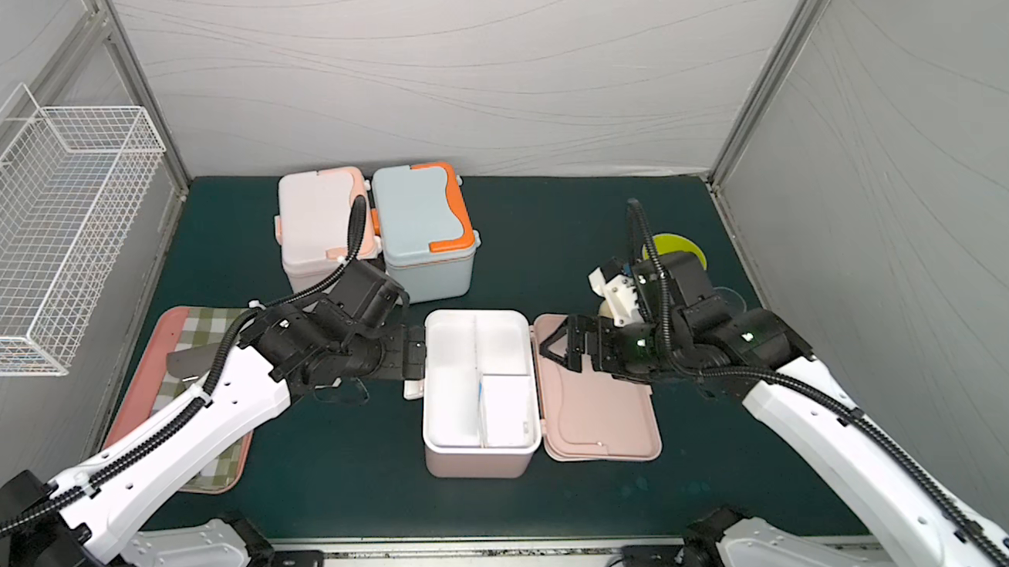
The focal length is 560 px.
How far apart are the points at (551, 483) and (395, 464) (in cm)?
23.5
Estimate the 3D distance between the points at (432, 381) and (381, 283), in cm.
29.3
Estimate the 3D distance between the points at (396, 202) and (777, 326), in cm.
62.1
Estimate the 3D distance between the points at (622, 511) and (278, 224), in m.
0.703
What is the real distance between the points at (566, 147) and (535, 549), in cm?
77.1
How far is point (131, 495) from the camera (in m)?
0.418
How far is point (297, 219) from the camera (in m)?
0.972
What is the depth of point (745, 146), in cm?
117.4
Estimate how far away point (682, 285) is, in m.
0.572
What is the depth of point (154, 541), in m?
0.530
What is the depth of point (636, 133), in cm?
119.1
